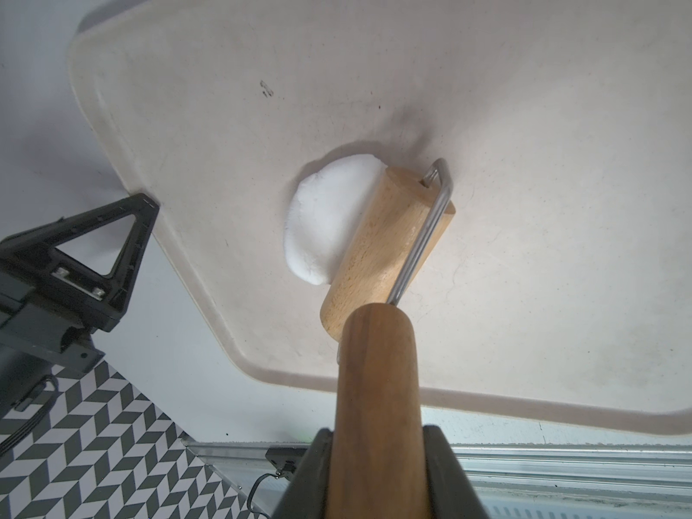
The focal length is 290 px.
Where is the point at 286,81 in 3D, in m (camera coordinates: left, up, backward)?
(0.030, 0.085, -0.153)

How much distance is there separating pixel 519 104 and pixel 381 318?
4.32 inches

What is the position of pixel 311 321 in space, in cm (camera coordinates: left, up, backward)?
(2.8, -4.9, -24.3)

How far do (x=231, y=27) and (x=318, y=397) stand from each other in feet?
0.958

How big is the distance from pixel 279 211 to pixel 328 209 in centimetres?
4.0

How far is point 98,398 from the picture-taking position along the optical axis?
47.3 centimetres

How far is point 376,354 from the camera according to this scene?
0.087 metres

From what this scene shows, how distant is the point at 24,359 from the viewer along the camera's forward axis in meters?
0.176

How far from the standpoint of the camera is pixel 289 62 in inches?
5.82

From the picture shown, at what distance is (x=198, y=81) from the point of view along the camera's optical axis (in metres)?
0.166

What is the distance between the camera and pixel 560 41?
0.380 ft

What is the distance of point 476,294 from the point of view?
7.25 inches

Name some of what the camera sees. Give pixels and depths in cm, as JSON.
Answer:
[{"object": "tray", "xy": [553, 224], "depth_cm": 15.0}, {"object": "roller", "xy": [382, 243], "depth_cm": 14.0}, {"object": "dough", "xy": [324, 220], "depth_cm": 17.7}]

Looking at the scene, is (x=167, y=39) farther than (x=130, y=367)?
No

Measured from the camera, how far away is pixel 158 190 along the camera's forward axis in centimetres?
21.6

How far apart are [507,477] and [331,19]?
375mm

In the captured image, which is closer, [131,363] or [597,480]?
[597,480]

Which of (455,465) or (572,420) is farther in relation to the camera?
(572,420)
